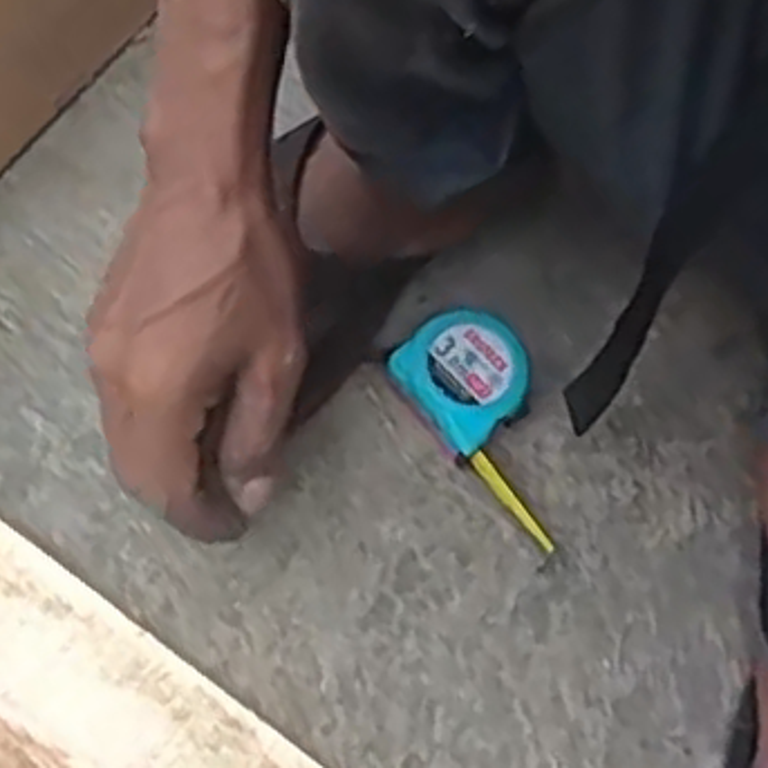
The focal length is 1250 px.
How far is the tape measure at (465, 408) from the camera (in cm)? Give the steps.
Edge pixels: (389, 349), (555, 551)
Physical size ≈ 12.0 cm
Size in pixels = sqrt((555 - 389)^2 + (551 - 349)^2) = 261 px
Depth = focal length * physical size / size in pixels = 1250 * 12.0 / 261 = 57.5 cm
